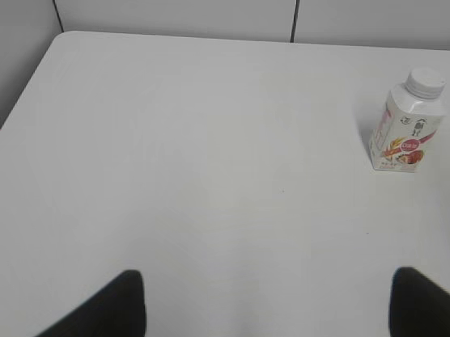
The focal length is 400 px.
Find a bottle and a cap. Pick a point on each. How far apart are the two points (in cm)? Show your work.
Bottle: pixel (414, 113), depth ≈ 44.1 cm
Cap: pixel (425, 82), depth ≈ 43.2 cm
Offset across the image ≈ 3.2 cm
Depth offset = 44.1 - 43.2 = 0.9 cm
Distance = √(offset across the image² + depth offset²) = √(3.2² + 0.9²) = 3.3 cm
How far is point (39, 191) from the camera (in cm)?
44.1
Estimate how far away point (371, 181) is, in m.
0.49
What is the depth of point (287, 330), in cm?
35.7
